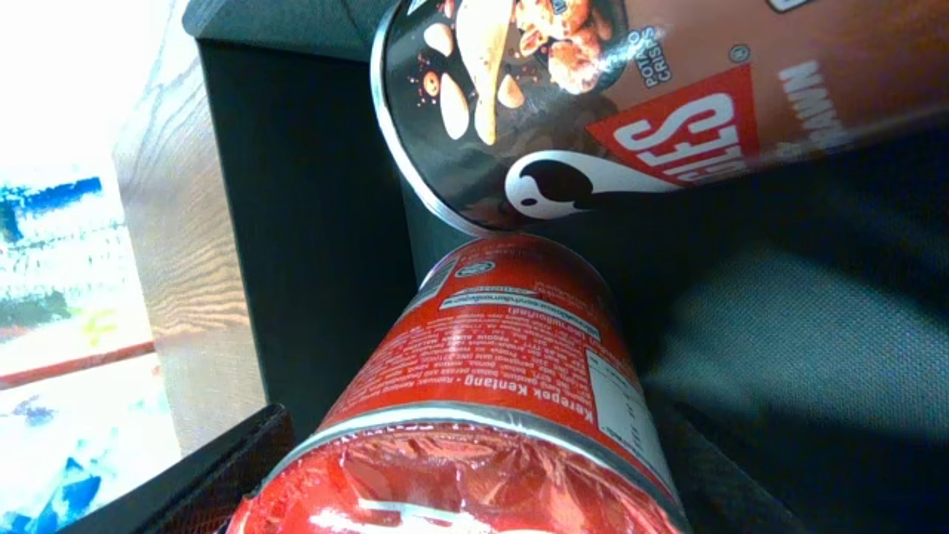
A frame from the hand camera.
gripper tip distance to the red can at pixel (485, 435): 3 cm.
